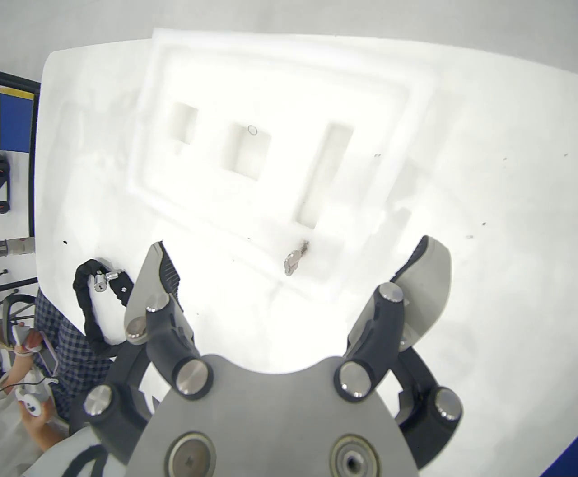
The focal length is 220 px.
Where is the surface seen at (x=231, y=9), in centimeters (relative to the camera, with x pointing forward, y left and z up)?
(23.8, 5.9, 25.9)

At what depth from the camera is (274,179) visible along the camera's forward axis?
0.216m

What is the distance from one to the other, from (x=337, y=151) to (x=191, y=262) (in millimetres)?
250

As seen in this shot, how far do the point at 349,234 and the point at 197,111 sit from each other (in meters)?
0.219

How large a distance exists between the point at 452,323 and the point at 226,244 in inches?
10.35

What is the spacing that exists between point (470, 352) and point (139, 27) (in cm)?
60.0

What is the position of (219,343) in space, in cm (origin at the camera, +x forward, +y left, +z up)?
(31.2, 9.1, -16.9)

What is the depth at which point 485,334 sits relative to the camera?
0.601 feet

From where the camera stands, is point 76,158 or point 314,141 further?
point 76,158

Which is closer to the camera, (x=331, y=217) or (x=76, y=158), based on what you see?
(x=331, y=217)

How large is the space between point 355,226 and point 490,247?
4.73 inches

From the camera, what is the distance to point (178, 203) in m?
0.308

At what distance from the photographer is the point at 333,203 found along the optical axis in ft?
0.641

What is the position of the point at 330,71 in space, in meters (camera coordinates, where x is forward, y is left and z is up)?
(0.182, -0.043, 0.138)

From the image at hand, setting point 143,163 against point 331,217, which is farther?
point 143,163

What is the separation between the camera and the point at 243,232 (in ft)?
0.751

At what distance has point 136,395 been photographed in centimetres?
7.1

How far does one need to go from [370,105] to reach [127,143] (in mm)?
365

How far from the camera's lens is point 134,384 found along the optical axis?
0.074m

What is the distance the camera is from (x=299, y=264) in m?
0.209

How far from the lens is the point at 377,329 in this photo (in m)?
0.072

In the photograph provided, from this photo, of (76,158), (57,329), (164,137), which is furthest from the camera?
(57,329)

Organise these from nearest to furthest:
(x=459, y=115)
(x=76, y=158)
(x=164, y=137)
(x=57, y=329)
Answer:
(x=459, y=115) < (x=164, y=137) < (x=76, y=158) < (x=57, y=329)
